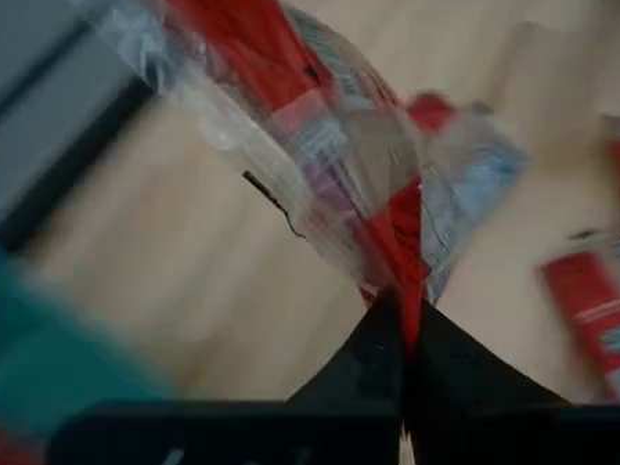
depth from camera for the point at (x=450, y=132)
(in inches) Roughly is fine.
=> 14 inches
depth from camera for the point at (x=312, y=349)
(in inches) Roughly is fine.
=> 12 inches
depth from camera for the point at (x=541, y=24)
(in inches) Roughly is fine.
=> 16 inches
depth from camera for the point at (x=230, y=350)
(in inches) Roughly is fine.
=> 12 inches
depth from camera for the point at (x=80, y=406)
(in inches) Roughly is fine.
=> 12 inches
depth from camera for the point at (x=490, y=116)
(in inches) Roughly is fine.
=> 15 inches
